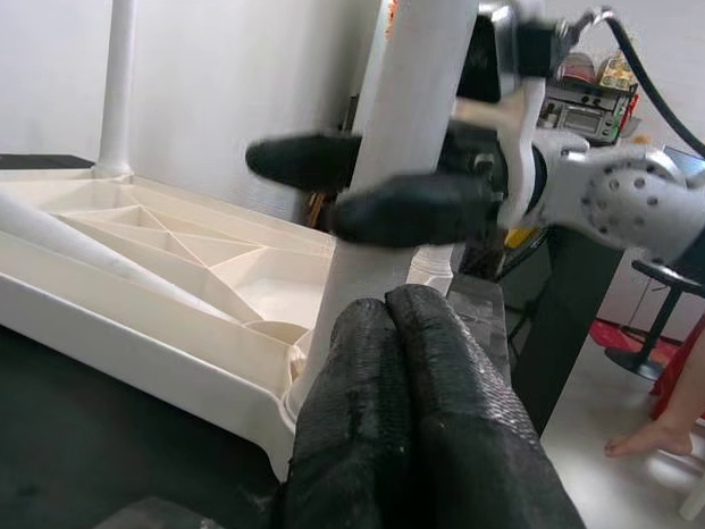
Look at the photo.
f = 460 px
1. depth from camera for the spot at (x=179, y=212)
Roughly is fine.
54 cm, roughly.
2. By how much does the camera's distance to the spot at (x=158, y=288) exceed its distance to the spot at (x=425, y=417)? Roughly is fine.
The spot at (x=158, y=288) is 21 cm farther back.
3. Compute the depth of the spot at (x=409, y=22) in camera coordinates. Roughly is fine.
Approximately 17 cm.
4. From this vantage point, how far off is the spot at (x=277, y=253)? Roughly is fine.
The spot at (x=277, y=253) sits about 45 cm away.
